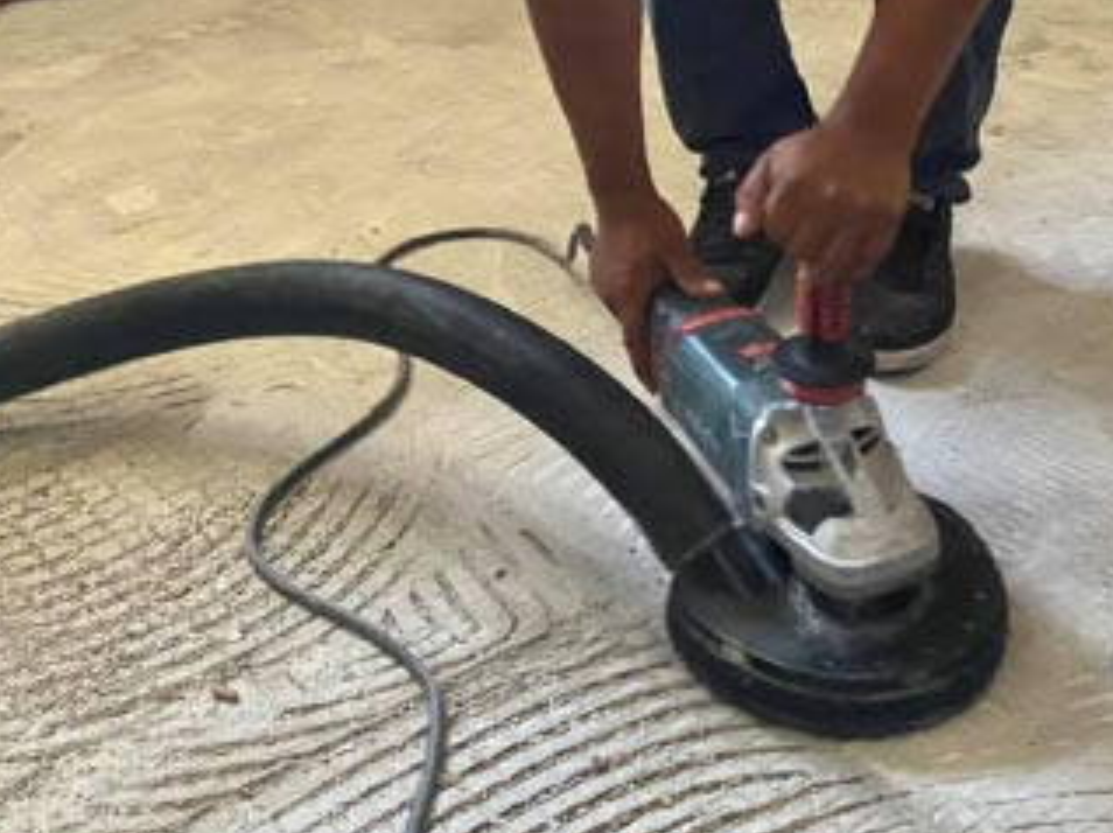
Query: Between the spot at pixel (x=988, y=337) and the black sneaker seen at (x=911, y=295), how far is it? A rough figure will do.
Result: 0.1 m.
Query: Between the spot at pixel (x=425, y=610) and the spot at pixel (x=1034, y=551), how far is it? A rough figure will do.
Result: 0.5 m.
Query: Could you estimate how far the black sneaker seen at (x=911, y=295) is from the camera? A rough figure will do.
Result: 2.2 m.
